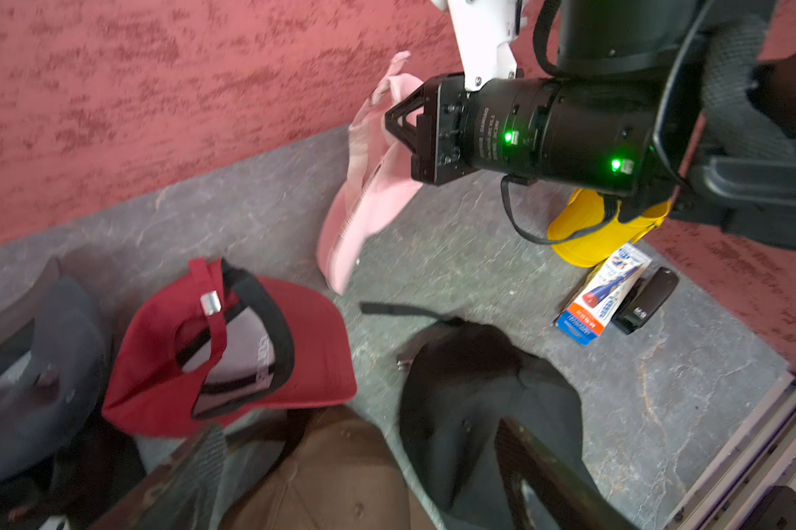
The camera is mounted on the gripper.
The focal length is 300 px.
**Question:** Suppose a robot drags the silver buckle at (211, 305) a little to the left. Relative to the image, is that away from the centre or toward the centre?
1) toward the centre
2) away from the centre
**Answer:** 2

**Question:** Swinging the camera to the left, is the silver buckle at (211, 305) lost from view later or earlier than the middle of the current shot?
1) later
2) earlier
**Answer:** 1

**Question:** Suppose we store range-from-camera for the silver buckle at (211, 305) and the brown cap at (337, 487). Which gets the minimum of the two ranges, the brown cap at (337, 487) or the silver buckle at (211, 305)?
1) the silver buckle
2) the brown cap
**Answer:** 2

